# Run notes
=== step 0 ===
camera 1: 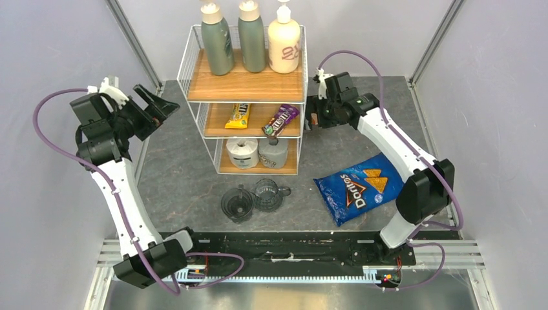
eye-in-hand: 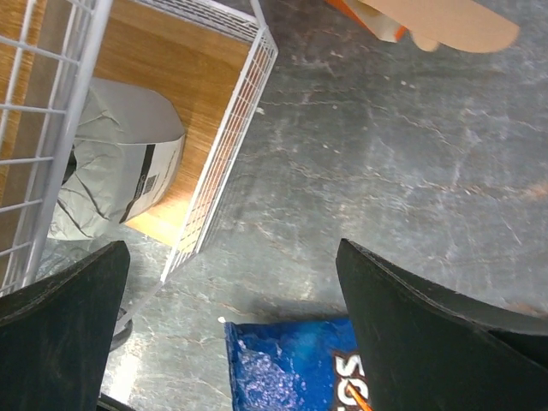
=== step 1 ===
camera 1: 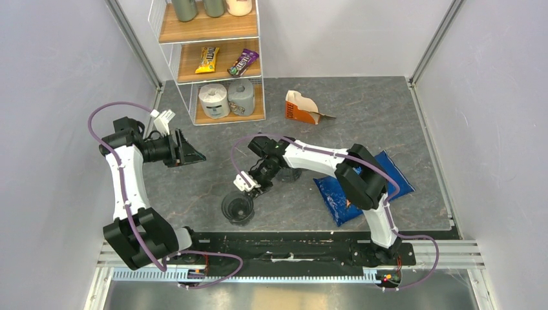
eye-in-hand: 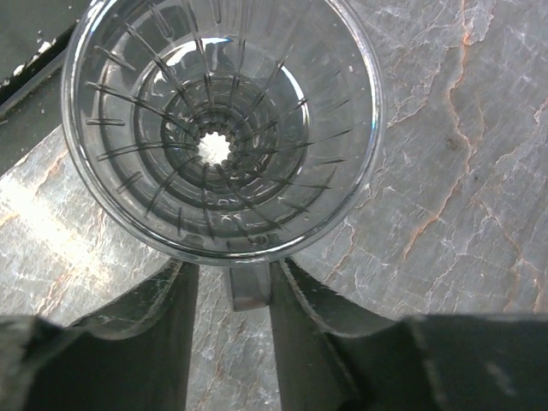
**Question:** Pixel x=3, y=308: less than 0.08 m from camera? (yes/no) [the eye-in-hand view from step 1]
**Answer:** no

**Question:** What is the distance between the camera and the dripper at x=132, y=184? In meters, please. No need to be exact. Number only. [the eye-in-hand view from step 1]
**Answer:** 0.13

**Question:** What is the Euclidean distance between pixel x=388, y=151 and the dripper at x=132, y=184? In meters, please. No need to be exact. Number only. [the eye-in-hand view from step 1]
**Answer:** 0.15

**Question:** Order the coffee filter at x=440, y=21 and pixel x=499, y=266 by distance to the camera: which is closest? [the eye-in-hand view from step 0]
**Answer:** coffee filter at x=440, y=21

